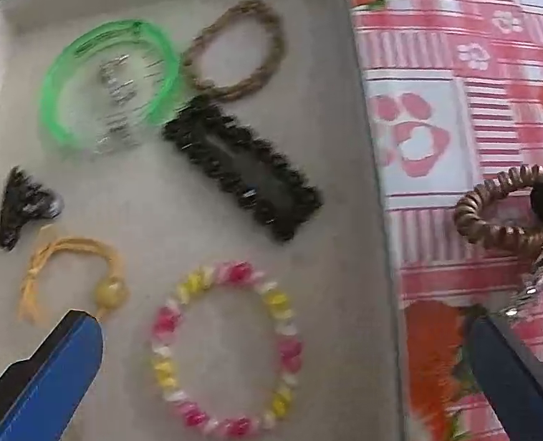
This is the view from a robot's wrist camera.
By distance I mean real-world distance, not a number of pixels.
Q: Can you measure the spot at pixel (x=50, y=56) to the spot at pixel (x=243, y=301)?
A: 0.180 m
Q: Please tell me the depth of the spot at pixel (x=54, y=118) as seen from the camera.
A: 0.204 m
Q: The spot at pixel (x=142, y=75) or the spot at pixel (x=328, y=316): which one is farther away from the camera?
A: the spot at pixel (x=142, y=75)
